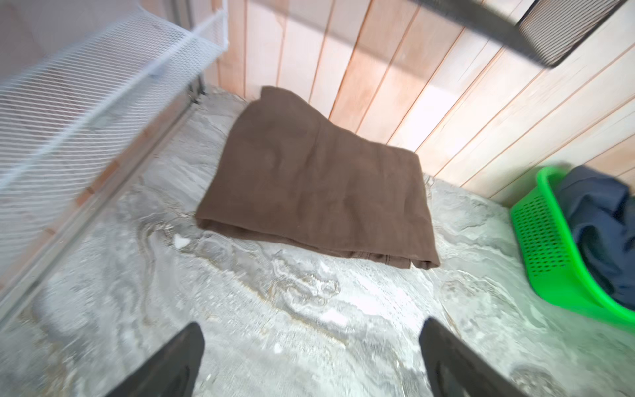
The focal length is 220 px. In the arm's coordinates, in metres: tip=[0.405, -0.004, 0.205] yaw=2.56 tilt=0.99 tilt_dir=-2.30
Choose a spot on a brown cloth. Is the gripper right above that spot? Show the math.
Brown cloth: pixel (318, 189)
Where the gripper would land: (270, 336)
Error right in the picture ≈ 0.059 m
Error up in the picture ≈ 0.193 m
Picture right, in the arm's axes = (cos(yaw), sin(yaw)) = (cos(2.56), sin(2.56)) = (-0.836, 0.549)
Picture up, in the arm's axes = (-sin(yaw), cos(yaw)) = (-0.549, -0.836)
Move = error right × picture right + error up × picture up = 0.059 × (-0.836, 0.549) + 0.193 × (-0.549, -0.836) = (-0.155, -0.129) m
Goal = tip + move = (0.405, -0.004) + (-0.155, -0.129) = (0.250, -0.133) m
Length of the move = √((-0.155)² + (-0.129)²) = 0.202 m
Lined up (within 0.02 m)? 0.202 ≥ 0.02, so no
